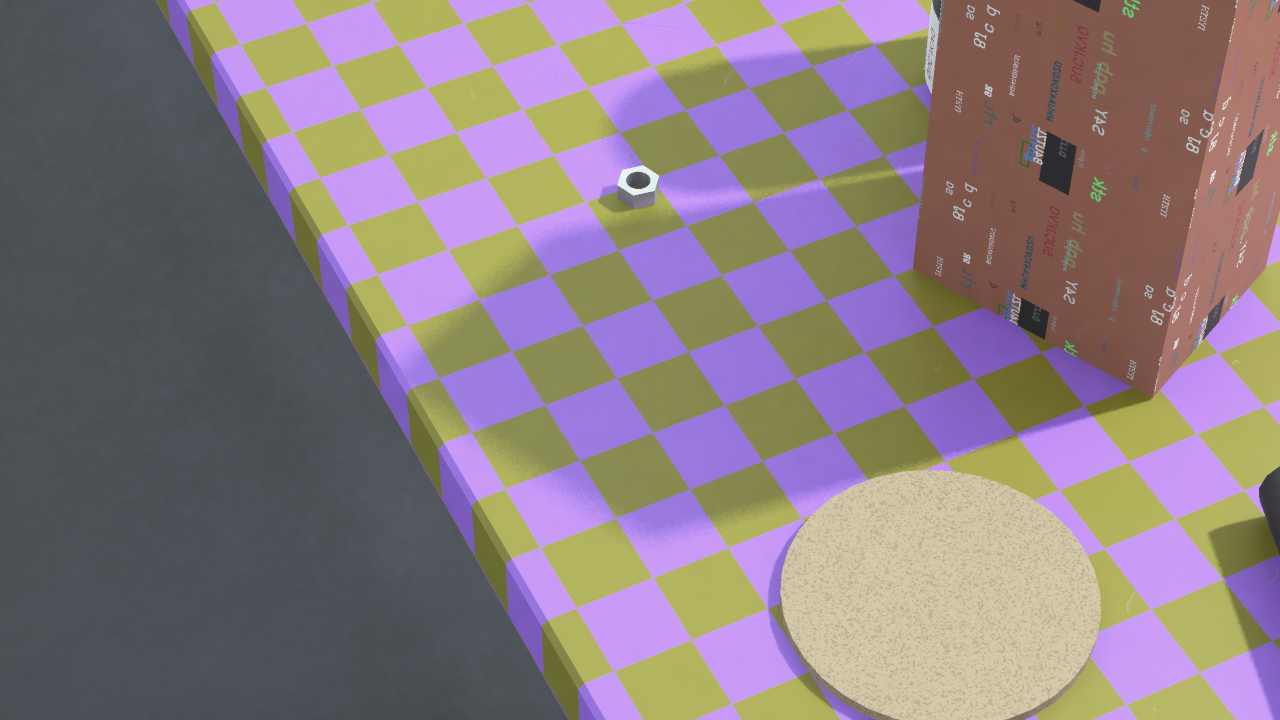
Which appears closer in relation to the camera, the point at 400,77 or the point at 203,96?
the point at 400,77

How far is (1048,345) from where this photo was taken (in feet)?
2.86

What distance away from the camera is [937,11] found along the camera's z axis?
0.92 metres

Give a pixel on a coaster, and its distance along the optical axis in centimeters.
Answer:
(940,599), 80.0 centimeters

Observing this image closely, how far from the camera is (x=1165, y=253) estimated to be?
812 millimetres

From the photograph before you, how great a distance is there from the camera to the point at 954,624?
0.79m

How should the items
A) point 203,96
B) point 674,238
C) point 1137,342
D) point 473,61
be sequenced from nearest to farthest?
point 1137,342 → point 674,238 → point 473,61 → point 203,96

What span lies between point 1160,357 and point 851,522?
0.368ft

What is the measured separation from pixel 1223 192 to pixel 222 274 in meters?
1.16

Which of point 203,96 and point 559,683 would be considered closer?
point 559,683

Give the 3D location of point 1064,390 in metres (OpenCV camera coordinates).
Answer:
(0.135, 0.010, 0.860)

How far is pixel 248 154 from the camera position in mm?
964

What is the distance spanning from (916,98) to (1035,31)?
0.16 meters

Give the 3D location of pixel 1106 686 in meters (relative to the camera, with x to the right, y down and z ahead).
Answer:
(0.135, 0.094, 0.784)

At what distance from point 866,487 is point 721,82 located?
191 millimetres

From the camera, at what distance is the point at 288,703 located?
1640mm

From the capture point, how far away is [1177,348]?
852 mm

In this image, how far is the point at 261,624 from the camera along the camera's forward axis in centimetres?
167.9
